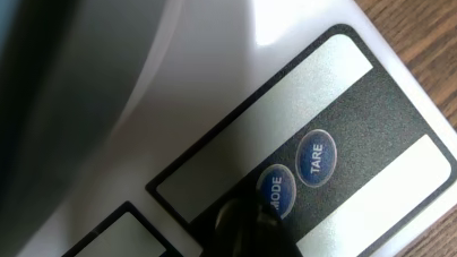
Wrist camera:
- How long is the tare button at pixel (317, 146), as best you can tell?
- 1.5 cm
- I'm about to grab the tare button at pixel (317, 146). How wide is it?
- 1.1 cm
- Range to the scale?
- 9.7 cm
